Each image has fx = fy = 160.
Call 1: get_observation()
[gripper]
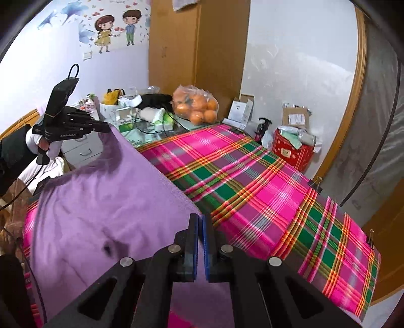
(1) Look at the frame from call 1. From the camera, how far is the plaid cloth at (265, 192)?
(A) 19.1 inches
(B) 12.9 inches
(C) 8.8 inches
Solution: B
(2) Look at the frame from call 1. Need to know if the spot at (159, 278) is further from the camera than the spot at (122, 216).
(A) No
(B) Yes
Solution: A
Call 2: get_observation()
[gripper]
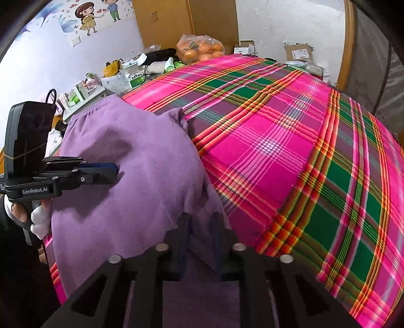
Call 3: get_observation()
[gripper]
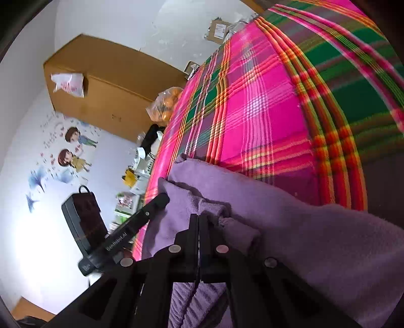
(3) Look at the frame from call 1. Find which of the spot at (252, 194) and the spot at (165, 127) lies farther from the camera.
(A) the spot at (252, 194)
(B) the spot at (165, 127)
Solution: B
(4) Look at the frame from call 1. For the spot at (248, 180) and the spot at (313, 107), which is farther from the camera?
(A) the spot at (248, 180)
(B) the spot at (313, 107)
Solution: B
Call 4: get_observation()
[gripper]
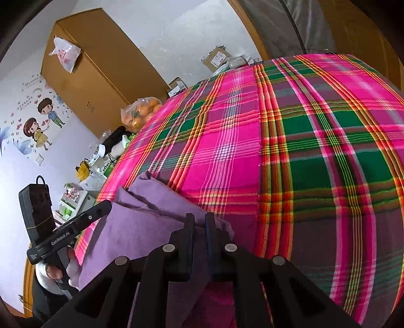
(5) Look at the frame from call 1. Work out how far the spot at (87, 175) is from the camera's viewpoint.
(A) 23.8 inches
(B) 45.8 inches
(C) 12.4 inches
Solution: C
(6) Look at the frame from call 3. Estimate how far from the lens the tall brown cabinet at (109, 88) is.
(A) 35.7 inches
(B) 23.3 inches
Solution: A
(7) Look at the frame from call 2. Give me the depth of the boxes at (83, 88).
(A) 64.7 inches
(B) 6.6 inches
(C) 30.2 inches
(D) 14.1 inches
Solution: C
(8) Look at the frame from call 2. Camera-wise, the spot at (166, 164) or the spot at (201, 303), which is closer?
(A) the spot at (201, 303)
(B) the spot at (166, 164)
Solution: A
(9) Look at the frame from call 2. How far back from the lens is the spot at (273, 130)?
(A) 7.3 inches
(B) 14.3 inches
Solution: A
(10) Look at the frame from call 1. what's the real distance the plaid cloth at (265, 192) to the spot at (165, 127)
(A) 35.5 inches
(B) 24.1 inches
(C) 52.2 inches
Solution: B
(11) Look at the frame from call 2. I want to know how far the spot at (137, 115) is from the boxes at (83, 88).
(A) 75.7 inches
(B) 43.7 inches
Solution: B
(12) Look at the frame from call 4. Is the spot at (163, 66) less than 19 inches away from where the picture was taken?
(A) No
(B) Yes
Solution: A
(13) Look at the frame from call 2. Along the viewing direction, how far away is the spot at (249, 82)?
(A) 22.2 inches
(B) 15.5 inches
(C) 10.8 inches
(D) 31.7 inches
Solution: C
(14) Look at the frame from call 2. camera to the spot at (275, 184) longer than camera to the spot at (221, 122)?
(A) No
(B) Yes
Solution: A
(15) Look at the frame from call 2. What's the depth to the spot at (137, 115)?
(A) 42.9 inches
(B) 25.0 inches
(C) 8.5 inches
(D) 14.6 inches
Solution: C
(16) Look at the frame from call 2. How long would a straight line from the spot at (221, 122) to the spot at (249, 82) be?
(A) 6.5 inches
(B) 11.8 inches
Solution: A
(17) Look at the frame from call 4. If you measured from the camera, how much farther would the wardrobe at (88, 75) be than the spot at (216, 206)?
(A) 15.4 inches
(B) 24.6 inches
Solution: B
